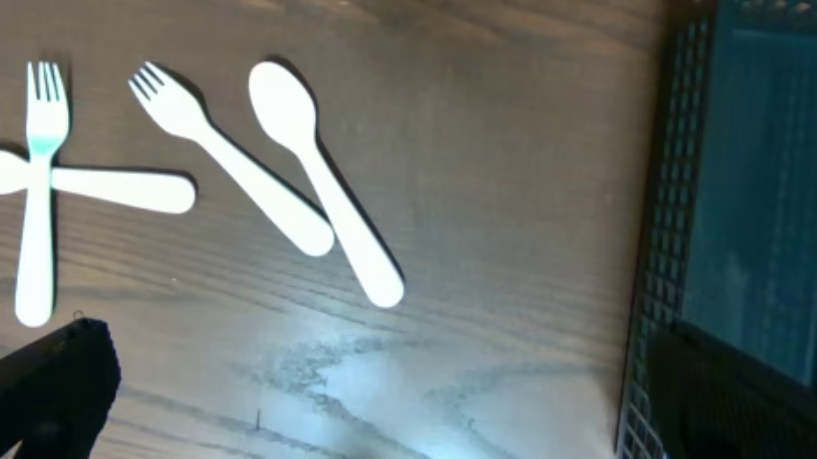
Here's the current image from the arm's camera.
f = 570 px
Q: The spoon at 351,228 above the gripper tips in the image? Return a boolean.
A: True.
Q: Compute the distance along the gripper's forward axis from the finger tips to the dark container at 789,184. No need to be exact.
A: The dark container at 789,184: 21 cm.
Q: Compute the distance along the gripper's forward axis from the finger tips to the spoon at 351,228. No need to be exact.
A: The spoon at 351,228: 21 cm.
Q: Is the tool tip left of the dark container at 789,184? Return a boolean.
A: true
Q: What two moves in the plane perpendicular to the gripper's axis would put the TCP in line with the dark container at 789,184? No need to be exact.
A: You'd move 24 cm right and 9 cm down.
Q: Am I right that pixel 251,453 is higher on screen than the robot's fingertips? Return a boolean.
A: False.
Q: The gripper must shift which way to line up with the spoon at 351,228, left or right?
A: Looks like left.
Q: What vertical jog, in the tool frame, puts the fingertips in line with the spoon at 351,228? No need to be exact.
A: Shift 12 cm down.
